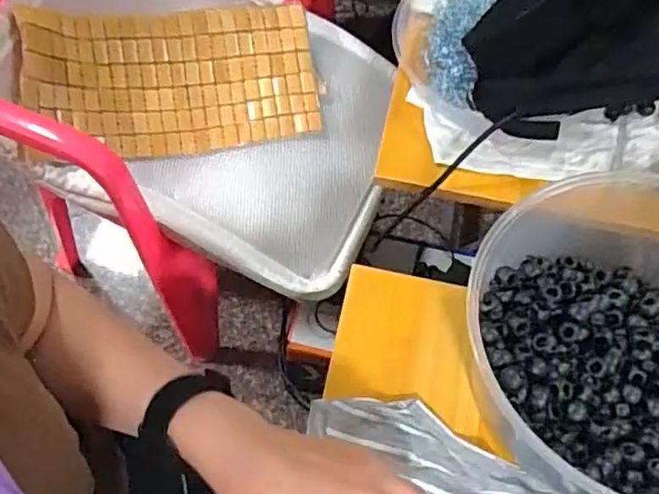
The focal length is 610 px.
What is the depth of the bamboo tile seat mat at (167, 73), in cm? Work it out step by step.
Edge pixels: (16, 85), (318, 79)
Physical size ≈ 38.0 cm
Size in pixels = √((318 - 16)² + (85 - 79)²) = 302 px
Distance from the camera = focal length × physical size / size in pixels = 610 × 38.0 / 302 = 76.8 cm
